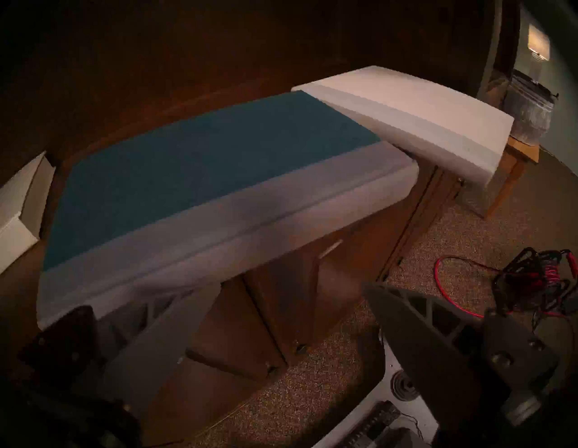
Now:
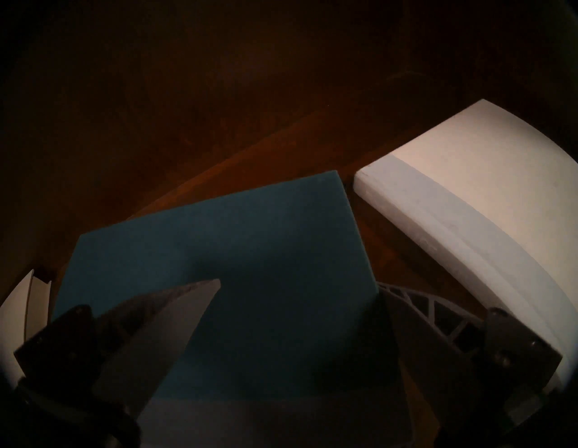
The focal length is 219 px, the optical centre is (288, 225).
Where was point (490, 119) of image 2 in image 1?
[382, 73]
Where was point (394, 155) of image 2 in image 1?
[317, 82]
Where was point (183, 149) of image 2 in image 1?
[185, 78]
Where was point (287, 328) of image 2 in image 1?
[258, 112]
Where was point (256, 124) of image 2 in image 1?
[234, 73]
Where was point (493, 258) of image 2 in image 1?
[364, 106]
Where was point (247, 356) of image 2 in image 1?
[237, 121]
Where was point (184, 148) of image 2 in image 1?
[186, 78]
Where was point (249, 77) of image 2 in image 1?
[234, 42]
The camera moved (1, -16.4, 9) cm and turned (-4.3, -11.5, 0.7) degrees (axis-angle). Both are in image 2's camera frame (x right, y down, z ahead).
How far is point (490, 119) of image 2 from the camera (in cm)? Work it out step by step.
Match in image 1: (382, 73)
Lens distortion: too large to triangulate
Estimated depth ≈ 16.8 cm
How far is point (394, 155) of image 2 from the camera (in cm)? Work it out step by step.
Match in image 1: (317, 82)
Lens distortion: too large to triangulate
Estimated depth ≈ 16.4 cm
